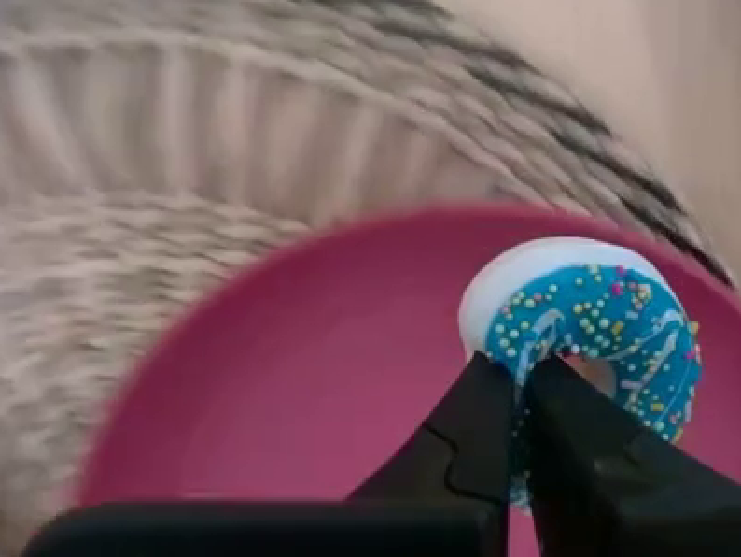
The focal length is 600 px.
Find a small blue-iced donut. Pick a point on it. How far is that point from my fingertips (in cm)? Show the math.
Where the fingertips would meet: pixel (500, 385), depth ≈ 10.9 cm
Small blue-iced donut: pixel (570, 296), depth ≈ 9.9 cm
Ahead = object depth - fingertip depth = 9.9 - 10.9 = -1.0 cm
Right of the fingertips ≈ 1.1 cm
Down from the fingertips ≈ -1.6 cm
Distance = √(ahead² + right² + down²) = √((-1.0)² + 1.1² + (-1.6)²) = 2.2 cm
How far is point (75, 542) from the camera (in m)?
0.03
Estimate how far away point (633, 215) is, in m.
0.16
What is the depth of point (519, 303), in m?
0.10
